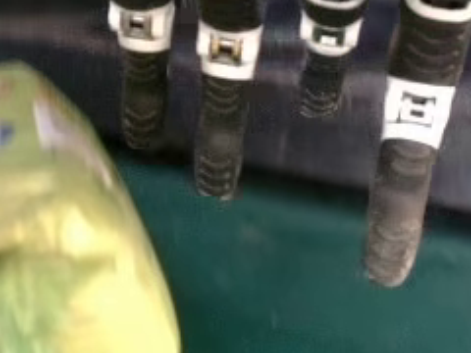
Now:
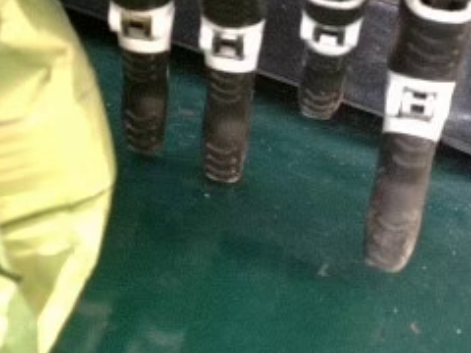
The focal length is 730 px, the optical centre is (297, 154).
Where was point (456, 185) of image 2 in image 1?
out of view
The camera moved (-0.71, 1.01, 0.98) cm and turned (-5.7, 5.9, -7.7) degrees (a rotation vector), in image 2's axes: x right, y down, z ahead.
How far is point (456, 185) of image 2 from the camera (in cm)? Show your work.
Match in image 1: out of view, so can't triangulate
Depth ~ 22.6 cm
